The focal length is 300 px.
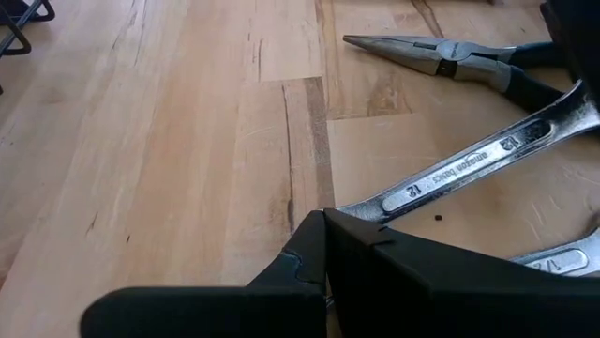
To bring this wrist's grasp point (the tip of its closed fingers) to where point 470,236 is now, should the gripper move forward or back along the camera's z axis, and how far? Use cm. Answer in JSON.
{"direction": "back", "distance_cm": 1.9}

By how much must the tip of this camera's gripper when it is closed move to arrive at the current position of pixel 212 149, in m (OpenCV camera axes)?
(-0.044, -0.027, 0.004)

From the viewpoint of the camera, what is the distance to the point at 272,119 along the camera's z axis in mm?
118

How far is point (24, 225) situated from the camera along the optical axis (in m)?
0.10

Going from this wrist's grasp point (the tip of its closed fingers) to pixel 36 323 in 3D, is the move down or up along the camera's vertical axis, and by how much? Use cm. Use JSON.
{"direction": "down", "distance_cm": 2.6}

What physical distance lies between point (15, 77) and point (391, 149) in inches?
7.06

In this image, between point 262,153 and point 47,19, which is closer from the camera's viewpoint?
point 262,153

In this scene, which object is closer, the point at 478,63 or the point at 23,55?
the point at 478,63

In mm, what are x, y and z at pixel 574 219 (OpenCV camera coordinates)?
(82, 14, 91)

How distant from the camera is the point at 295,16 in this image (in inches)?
6.34

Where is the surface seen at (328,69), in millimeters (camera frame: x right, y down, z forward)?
(11, -44, 130)

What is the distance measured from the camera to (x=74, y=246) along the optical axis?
3.85 inches

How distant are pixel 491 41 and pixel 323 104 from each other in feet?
0.28

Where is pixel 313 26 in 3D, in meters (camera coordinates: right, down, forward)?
(0.005, -0.069, 0.145)

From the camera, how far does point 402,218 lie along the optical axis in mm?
97

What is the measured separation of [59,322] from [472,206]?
0.13 metres

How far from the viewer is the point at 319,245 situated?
7.6 centimetres

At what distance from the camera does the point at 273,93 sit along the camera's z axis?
12.5 cm

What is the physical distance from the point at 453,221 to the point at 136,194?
10.6 cm

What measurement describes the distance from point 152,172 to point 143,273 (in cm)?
3.6

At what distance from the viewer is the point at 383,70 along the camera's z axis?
128 mm

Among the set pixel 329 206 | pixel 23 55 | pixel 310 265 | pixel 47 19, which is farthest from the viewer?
pixel 47 19

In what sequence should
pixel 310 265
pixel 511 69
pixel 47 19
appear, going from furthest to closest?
pixel 47 19
pixel 511 69
pixel 310 265

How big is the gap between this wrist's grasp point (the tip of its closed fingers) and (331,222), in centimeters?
1.7

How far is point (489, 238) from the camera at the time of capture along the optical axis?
8.9cm

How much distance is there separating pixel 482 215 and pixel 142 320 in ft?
0.31

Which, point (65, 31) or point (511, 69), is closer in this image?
point (511, 69)
